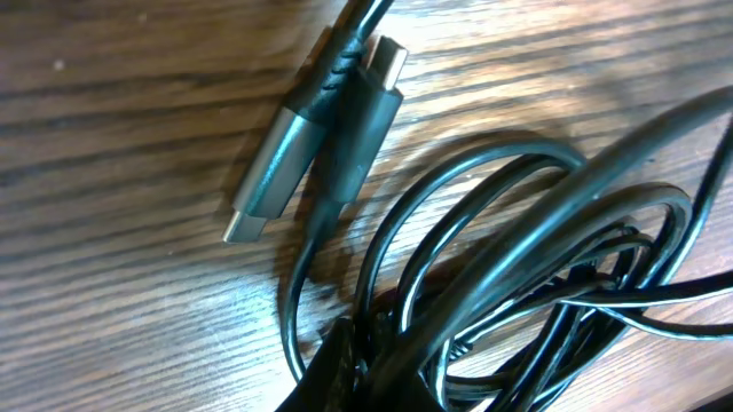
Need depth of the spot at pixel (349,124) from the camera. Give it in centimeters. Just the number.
7.0
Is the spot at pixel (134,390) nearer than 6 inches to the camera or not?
yes
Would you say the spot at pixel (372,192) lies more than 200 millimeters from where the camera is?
no
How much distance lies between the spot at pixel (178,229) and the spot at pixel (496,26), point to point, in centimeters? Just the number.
7.6
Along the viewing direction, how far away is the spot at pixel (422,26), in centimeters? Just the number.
6.9
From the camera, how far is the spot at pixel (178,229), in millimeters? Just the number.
76
